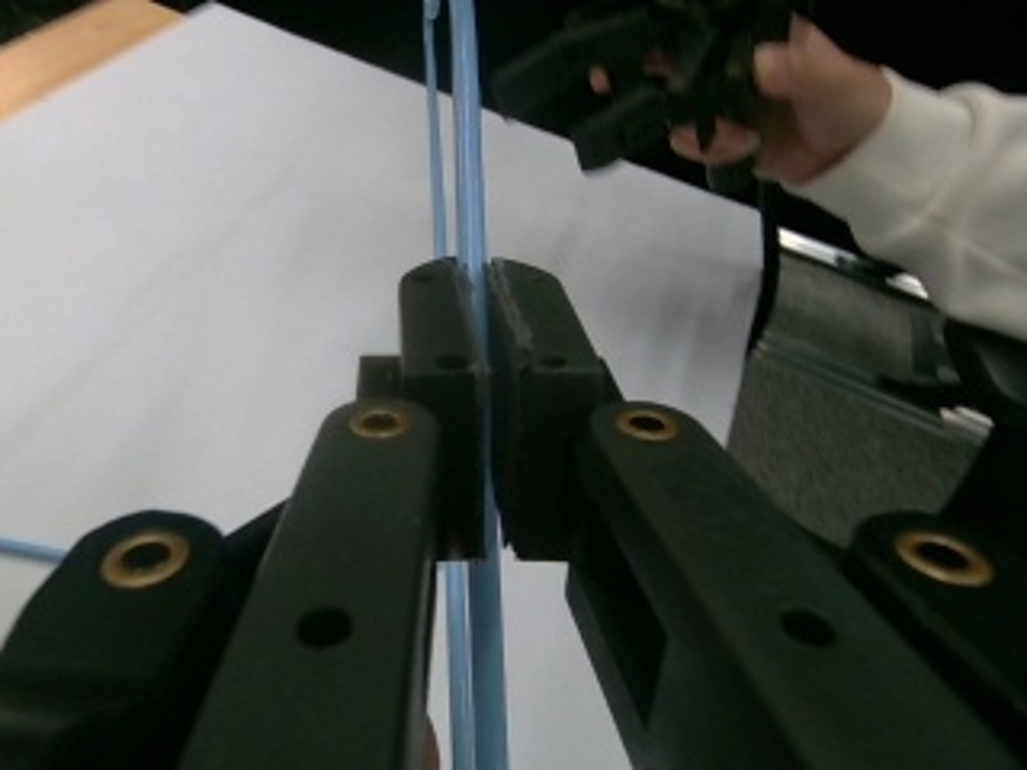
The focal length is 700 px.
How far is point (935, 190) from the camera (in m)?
0.345
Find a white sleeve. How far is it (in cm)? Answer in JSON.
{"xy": [970, 194], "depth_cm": 34.0}
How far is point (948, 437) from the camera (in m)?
1.307
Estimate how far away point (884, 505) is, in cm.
117.8
